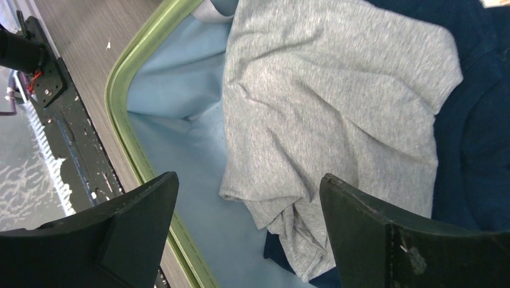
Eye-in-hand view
1. Does the part of the navy garment near (471,125) lie within pixel columns width / 2 to width?
yes
2. Which way should a virtual pan shift the view, left or right, so that the grey garment near (342,76) drifts toward the edge?
left
